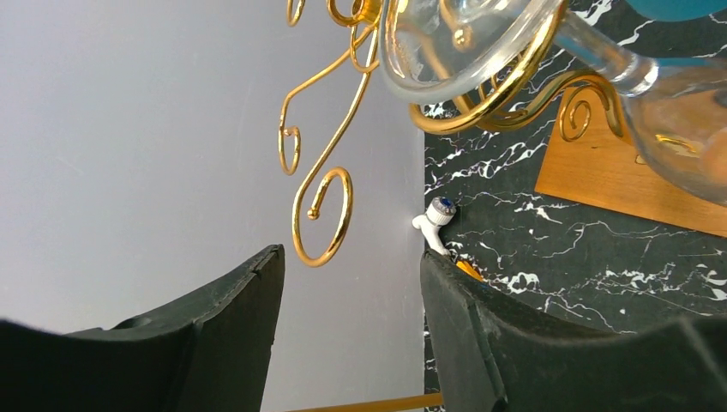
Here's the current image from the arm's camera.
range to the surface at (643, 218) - 0.33 m
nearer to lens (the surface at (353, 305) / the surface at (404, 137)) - The surface at (353, 305)
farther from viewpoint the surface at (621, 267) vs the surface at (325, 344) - The surface at (325, 344)
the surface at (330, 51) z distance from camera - 0.59 m
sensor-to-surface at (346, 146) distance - 0.58 m
